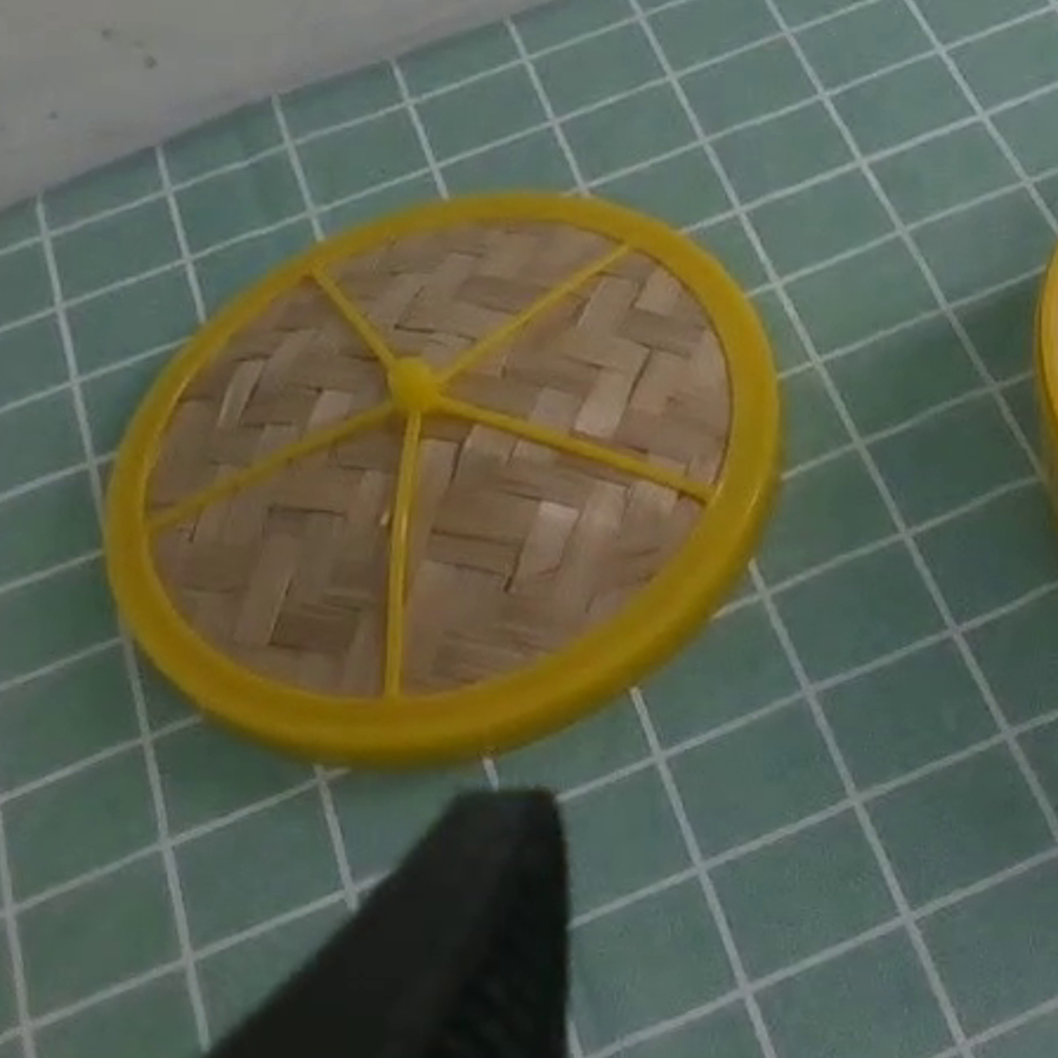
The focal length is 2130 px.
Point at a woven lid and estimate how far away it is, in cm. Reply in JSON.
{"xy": [449, 464], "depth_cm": 69.2}
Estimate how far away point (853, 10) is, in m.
0.845
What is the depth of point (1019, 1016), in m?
0.585
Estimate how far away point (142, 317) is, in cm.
80.5
